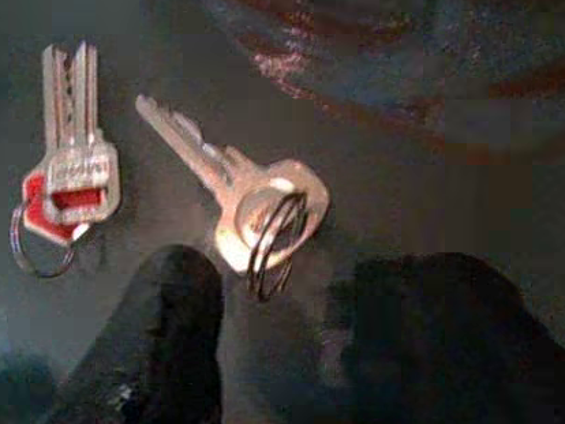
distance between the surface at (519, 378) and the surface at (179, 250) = 0.061 m
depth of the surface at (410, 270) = 0.116 m
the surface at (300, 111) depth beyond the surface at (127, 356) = 0.077 m
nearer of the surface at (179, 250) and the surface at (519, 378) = The surface at (519, 378)
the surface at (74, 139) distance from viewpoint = 0.148 m
